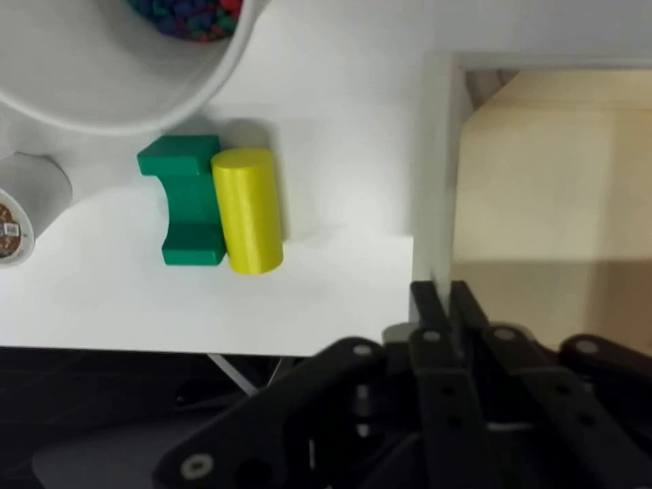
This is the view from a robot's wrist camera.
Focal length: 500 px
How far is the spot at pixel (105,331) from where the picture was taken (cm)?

Estimated at 33.3cm.

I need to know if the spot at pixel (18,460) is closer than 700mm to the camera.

no

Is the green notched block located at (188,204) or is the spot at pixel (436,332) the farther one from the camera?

The green notched block located at (188,204) is the more distant one.

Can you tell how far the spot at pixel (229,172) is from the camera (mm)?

Maybe 231mm.

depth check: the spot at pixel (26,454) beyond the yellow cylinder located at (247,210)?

yes

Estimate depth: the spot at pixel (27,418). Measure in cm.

Around 152.7cm.

